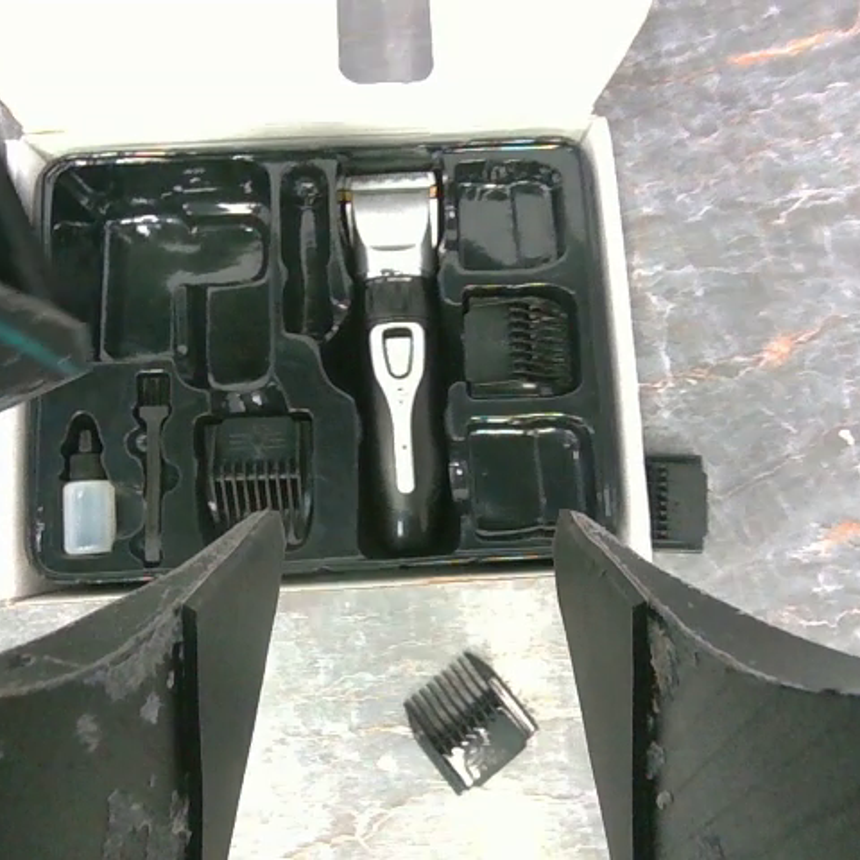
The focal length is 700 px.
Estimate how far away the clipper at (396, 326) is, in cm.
33.0
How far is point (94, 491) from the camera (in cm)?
30.0
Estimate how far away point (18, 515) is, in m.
0.294
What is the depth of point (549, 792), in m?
0.337
